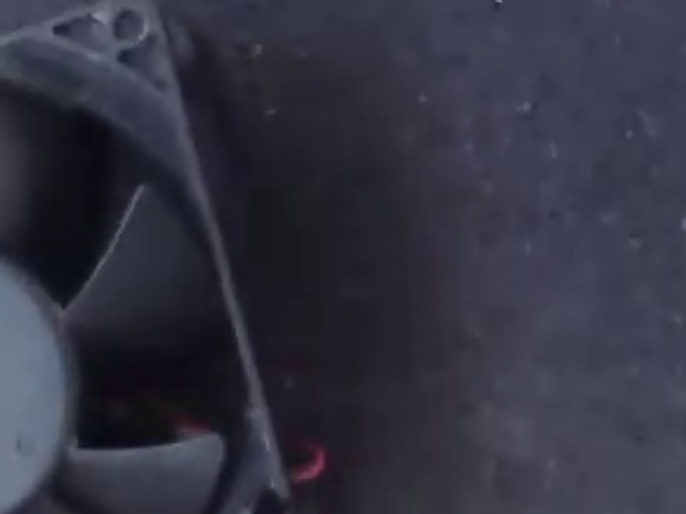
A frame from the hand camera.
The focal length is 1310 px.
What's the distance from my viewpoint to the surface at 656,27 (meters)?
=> Somewhere near 0.21 metres.
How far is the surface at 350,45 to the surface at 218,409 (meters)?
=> The distance is about 0.06 metres.
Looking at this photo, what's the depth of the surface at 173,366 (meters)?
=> The camera is 0.19 metres from the surface at 173,366.
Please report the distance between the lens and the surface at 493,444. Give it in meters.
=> The depth is 0.21 metres.
